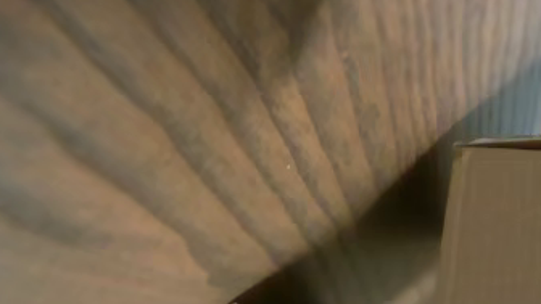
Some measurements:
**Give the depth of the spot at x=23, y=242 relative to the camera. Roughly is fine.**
Roughly 12 cm

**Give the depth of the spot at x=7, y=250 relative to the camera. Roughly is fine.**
Roughly 12 cm

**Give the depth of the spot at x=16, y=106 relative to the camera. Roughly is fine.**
Roughly 9 cm

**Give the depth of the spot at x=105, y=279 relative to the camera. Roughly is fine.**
Roughly 15 cm

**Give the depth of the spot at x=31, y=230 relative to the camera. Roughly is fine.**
Roughly 12 cm

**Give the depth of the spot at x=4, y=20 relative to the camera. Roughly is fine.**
Roughly 8 cm

